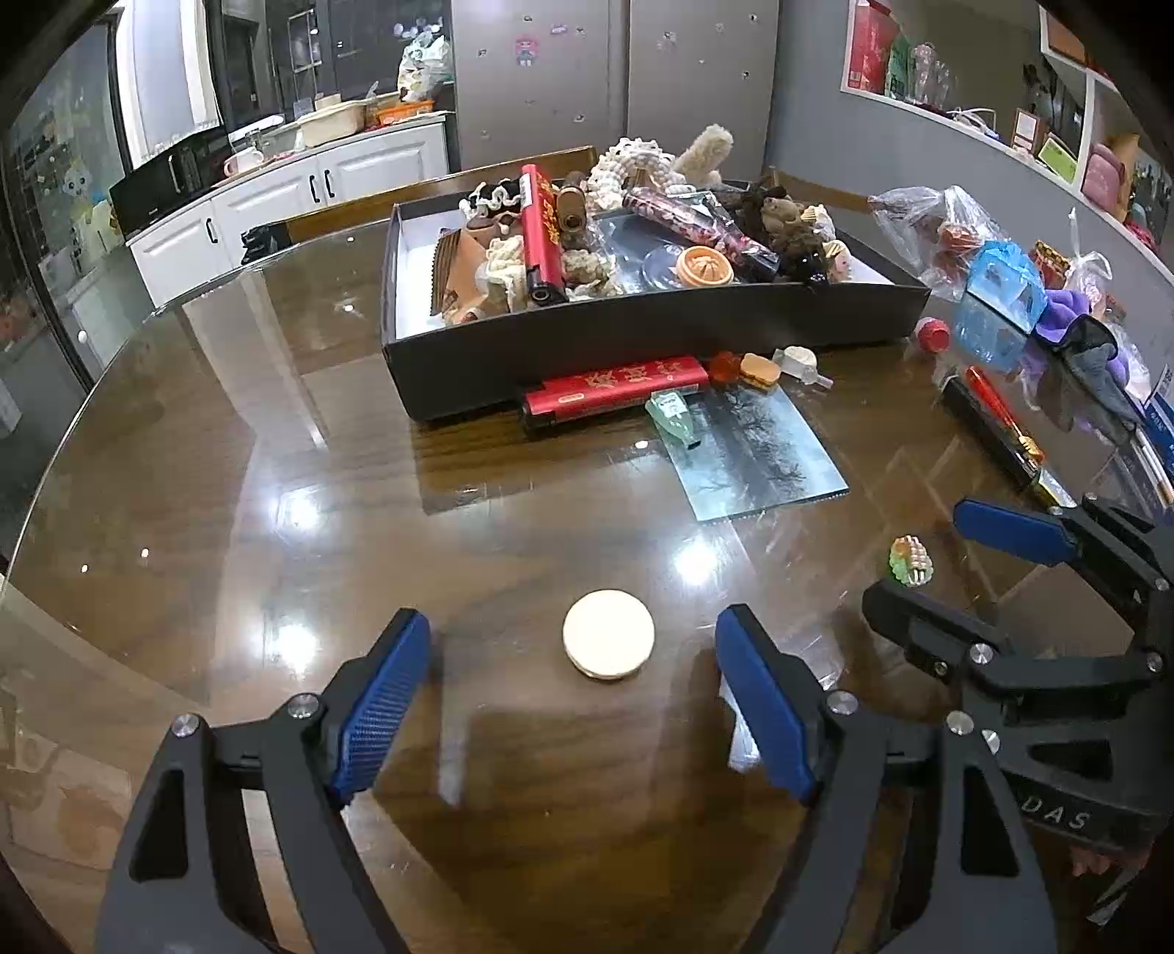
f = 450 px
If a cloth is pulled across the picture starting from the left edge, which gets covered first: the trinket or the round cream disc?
The round cream disc
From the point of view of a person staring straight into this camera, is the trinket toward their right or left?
Left
